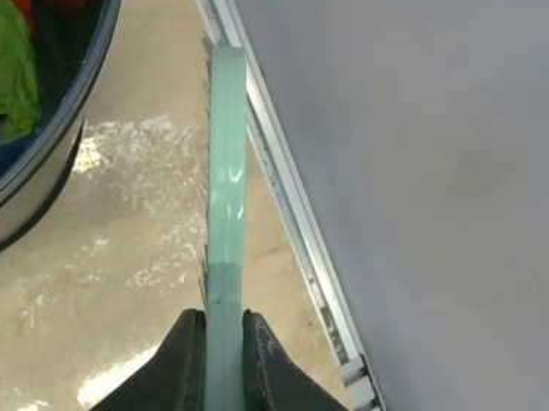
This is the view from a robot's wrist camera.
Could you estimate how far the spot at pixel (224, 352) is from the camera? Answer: around 12 cm
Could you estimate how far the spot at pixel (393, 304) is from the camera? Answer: around 44 cm
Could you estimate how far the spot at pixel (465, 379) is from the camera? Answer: around 40 cm
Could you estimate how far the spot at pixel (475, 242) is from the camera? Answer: around 34 cm
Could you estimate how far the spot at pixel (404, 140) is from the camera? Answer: around 37 cm
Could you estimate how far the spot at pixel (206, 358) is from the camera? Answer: around 11 cm
